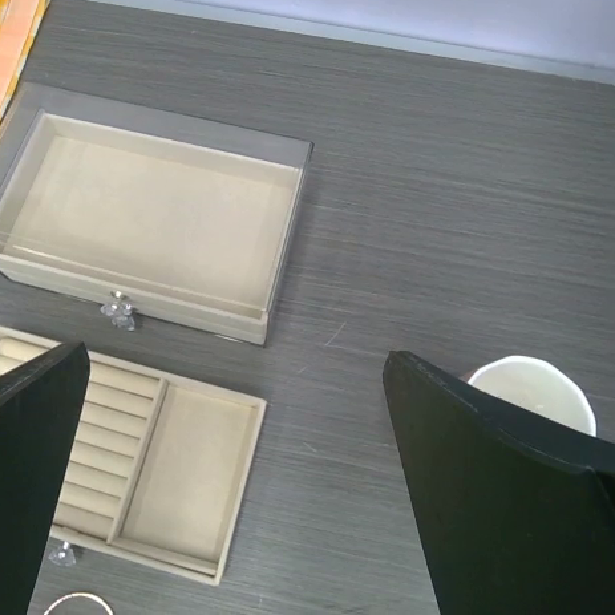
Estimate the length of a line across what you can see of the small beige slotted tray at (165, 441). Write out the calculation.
True size ≈ 13.6 cm
Edge pixels: (131, 560), (178, 375)
Size in pixels = sqrt((178 - 131)^2 + (560 - 375)^2) = 191 px
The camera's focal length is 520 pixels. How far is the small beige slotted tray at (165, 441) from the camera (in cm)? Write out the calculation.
Distance = focal length * true size / size in pixels = 520 * 13.6 / 191 = 37.0 cm
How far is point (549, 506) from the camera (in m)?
0.070
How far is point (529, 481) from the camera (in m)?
0.075
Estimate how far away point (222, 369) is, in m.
0.428
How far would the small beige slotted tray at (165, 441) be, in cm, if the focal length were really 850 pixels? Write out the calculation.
Distance = focal length * true size / size in pixels = 850 * 13.6 / 191 = 60.5 cm
